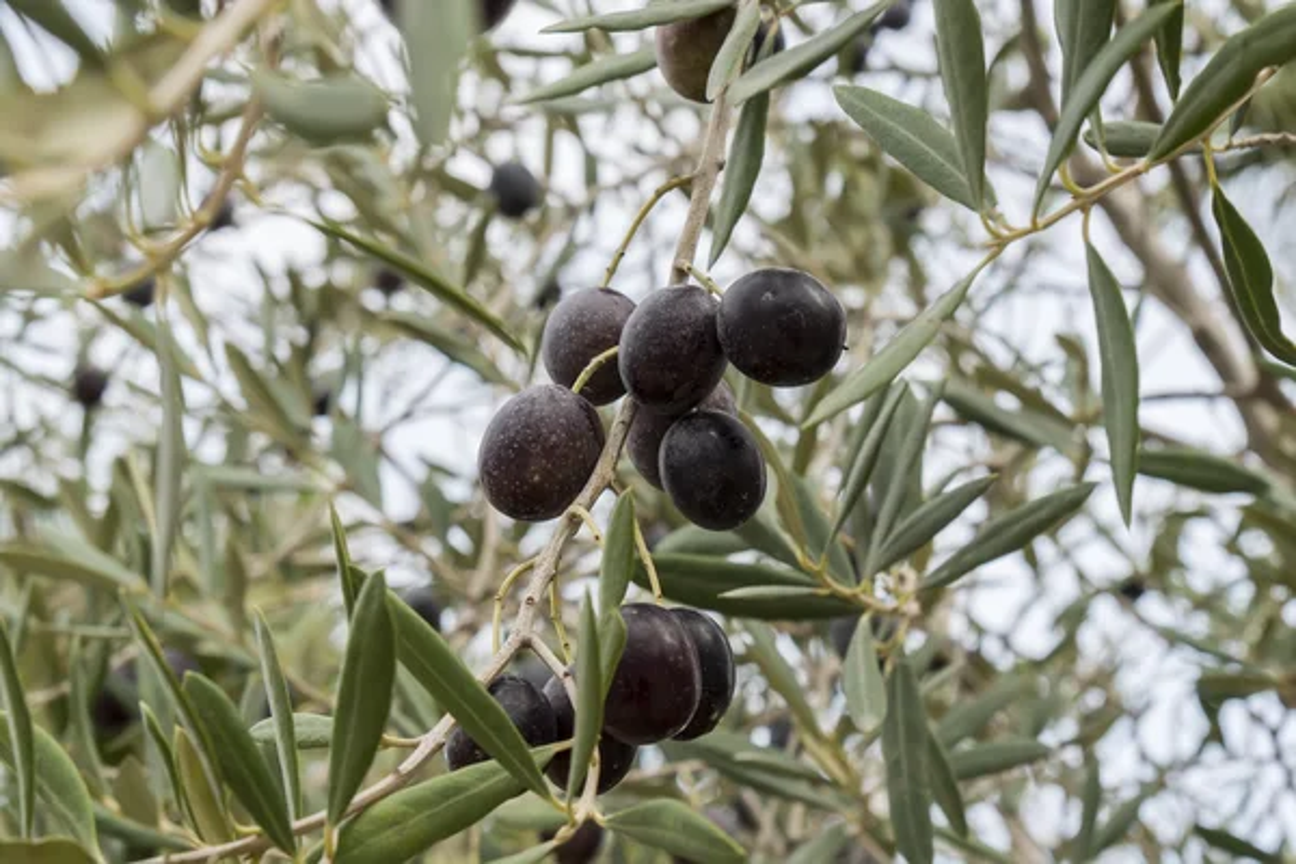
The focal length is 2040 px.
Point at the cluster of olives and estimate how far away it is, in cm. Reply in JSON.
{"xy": [664, 394], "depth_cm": 33.6}
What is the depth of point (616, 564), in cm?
29.4
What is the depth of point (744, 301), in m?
0.336
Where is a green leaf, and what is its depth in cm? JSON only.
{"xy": [167, 456], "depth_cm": 37.4}
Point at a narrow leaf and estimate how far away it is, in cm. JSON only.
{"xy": [1117, 376], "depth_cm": 34.0}
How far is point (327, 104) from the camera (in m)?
0.238
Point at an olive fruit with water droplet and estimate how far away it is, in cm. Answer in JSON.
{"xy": [653, 679], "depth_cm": 31.4}
